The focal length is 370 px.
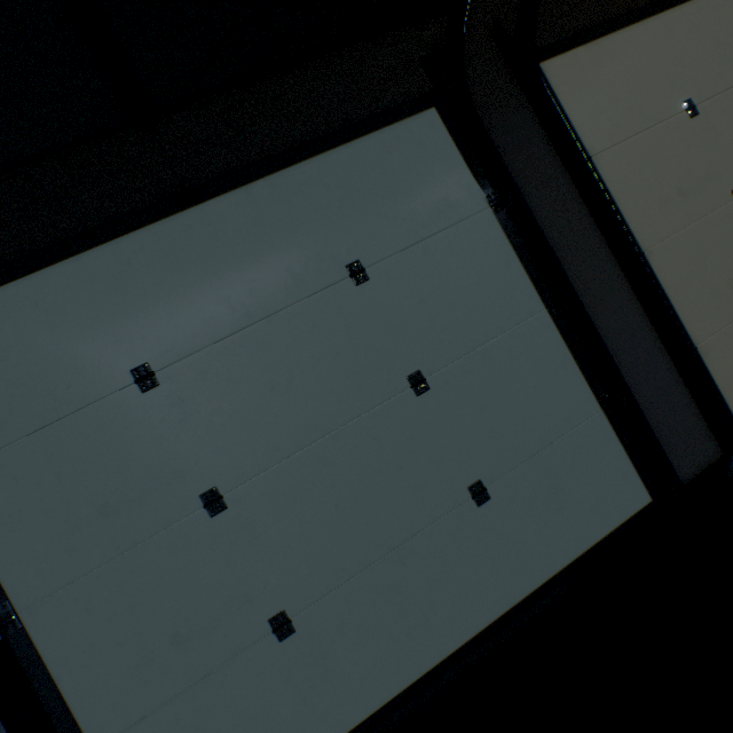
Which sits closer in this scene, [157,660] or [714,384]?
[157,660]

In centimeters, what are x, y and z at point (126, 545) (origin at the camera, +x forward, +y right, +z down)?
(128, -84, 63)

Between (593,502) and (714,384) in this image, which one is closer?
(593,502)

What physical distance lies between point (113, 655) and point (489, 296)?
6.34 ft

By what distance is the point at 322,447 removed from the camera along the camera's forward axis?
142 centimetres

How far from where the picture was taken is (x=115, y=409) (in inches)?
51.8

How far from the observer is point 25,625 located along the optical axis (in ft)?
3.98

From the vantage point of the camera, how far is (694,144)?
73.5 inches

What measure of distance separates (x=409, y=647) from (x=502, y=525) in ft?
1.94

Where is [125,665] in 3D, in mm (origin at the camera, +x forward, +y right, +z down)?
(1249, -822, 1021)

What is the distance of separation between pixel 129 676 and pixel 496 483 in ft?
4.88

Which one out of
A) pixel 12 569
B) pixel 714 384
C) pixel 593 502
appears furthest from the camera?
pixel 714 384

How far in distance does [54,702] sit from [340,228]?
1.94 meters

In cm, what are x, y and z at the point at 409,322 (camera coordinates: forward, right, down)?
(153, 18, -18)

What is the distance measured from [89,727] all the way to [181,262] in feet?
5.31

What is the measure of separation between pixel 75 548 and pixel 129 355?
0.68 m

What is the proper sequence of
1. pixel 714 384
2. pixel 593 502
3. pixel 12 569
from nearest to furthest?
pixel 12 569 → pixel 593 502 → pixel 714 384

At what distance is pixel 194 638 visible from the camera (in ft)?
4.24

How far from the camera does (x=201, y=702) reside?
1276 mm

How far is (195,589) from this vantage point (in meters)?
1.31

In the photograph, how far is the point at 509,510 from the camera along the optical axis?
5.00 feet

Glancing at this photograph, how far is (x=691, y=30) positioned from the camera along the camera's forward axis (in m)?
1.93

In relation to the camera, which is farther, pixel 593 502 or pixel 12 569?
pixel 593 502
